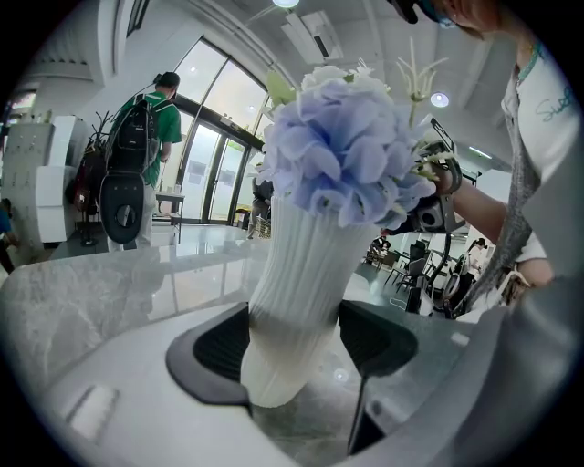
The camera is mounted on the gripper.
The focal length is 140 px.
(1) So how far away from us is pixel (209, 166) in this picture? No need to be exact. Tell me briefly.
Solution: The scene depth at pixel (209, 166) is 9 ft.
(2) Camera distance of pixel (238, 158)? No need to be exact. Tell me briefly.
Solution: Pixel (238, 158) has a depth from the camera of 11 ft.
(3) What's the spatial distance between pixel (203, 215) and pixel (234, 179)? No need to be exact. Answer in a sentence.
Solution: The segment joining pixel (203, 215) and pixel (234, 179) has a length of 4 ft.
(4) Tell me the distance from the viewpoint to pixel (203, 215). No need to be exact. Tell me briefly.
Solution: Along the camera's viewing axis, pixel (203, 215) is 10 ft out.
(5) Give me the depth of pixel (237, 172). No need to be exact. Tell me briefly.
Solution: The z-distance from the camera to pixel (237, 172) is 11 ft.
